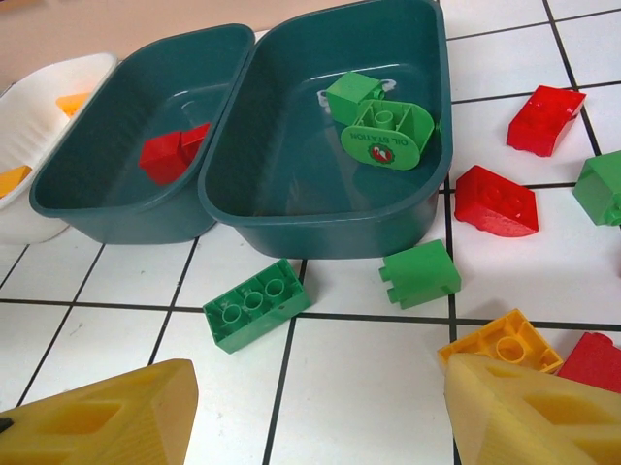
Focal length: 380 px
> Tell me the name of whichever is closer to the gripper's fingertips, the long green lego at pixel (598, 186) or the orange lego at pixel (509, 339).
the orange lego
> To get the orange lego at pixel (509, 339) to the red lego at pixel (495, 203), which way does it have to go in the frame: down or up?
up
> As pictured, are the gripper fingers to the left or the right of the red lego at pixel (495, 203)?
left
